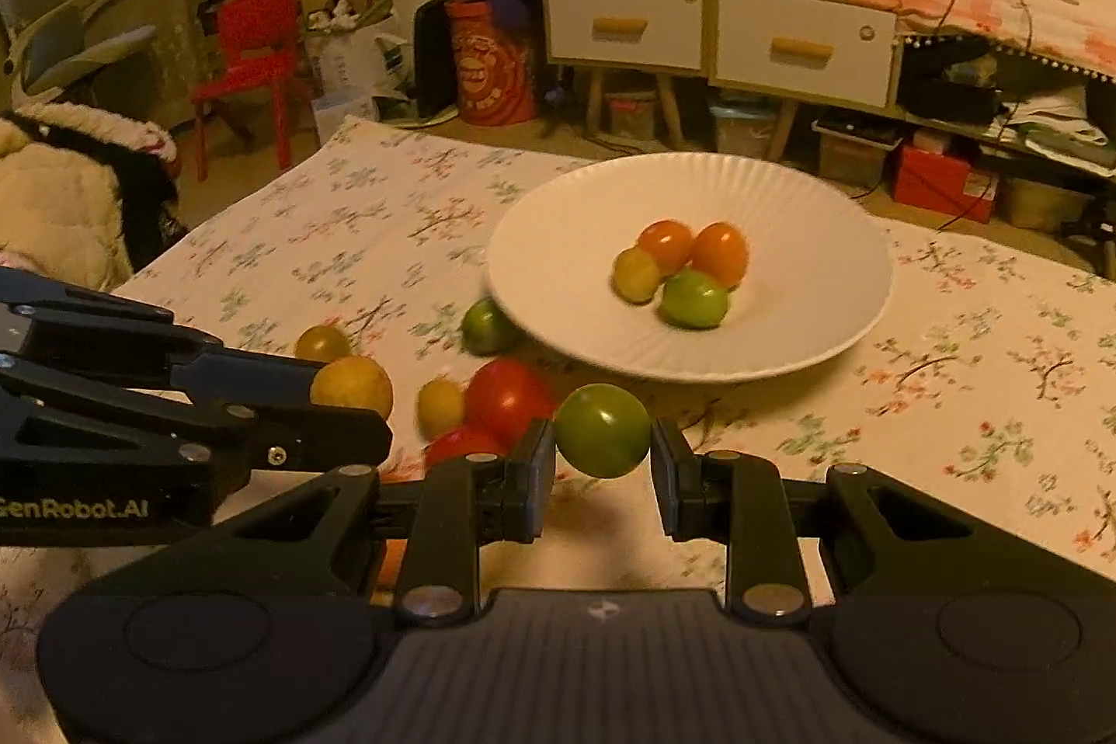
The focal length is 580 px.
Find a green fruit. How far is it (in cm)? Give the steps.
Pixel: (599, 422)
Endpoints: (571, 465), (634, 396)
Span in pixels = √((634 − 571)² + (465 − 396)²) = 93 px
Physical span ≈ 2.5 cm
Depth = focal length × physical span ÷ span in pixels = 580 × 2.5 ÷ 93 = 15.6 cm
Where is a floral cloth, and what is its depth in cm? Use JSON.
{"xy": [1013, 384], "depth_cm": 24.1}
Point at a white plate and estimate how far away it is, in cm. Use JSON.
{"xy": [815, 290], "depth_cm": 28.5}
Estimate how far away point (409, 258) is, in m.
0.364
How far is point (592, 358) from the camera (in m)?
0.222
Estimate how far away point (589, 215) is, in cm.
34.8
